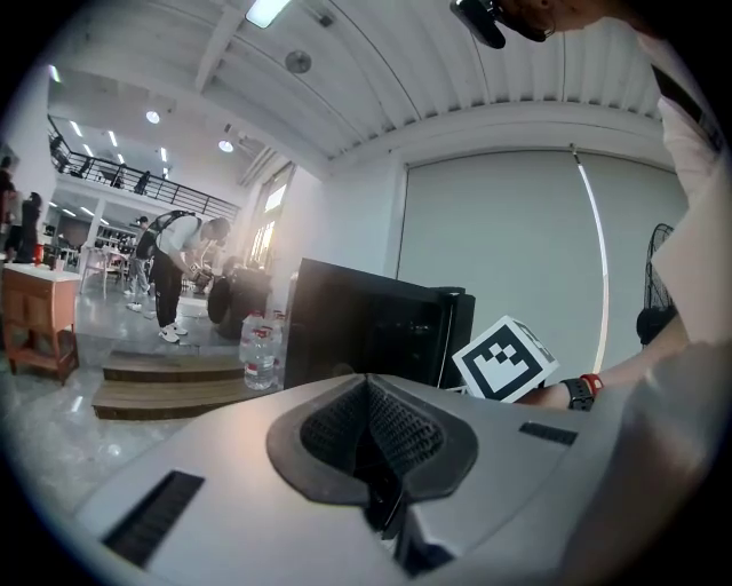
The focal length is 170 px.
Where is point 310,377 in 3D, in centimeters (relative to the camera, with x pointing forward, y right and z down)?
(29.9, -10.3, 16.3)

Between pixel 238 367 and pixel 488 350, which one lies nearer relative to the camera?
pixel 488 350

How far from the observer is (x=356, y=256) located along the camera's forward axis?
5.965ft

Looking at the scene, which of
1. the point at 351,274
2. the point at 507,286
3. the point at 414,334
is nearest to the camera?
the point at 351,274

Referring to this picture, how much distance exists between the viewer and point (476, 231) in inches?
54.88

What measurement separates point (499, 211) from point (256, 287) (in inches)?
114.33

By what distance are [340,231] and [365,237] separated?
1.441ft

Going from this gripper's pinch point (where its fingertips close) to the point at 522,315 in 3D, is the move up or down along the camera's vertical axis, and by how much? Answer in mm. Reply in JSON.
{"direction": "down", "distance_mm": 145}

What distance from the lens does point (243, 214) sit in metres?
6.227

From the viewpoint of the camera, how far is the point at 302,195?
2929 millimetres

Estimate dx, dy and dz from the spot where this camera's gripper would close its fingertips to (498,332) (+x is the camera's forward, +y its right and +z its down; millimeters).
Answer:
(25, 114, -15)

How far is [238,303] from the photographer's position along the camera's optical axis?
194.7 centimetres

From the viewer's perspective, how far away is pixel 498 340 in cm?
13.1

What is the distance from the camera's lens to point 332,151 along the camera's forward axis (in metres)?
2.228

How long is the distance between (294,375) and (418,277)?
5.055ft

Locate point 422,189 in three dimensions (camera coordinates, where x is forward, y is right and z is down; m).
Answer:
(1.774, 0.654, -1.159)

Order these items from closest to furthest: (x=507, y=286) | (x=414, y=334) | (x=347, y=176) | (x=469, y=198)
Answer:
(x=414, y=334), (x=507, y=286), (x=469, y=198), (x=347, y=176)

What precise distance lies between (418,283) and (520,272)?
91.8 centimetres

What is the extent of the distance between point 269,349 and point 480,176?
2.734 m

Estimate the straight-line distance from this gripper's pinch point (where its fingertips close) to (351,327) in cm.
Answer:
23.2

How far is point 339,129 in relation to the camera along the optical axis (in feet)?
5.890

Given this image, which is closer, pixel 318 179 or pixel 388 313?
pixel 388 313

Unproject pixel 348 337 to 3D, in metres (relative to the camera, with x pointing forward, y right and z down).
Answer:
(0.337, -0.034, 0.093)

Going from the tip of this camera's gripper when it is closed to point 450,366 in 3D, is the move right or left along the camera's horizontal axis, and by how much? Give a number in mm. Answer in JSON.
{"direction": "right", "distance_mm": 204}

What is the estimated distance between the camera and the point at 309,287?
29.5cm

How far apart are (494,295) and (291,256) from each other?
9.167 feet

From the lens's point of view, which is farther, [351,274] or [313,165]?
[313,165]
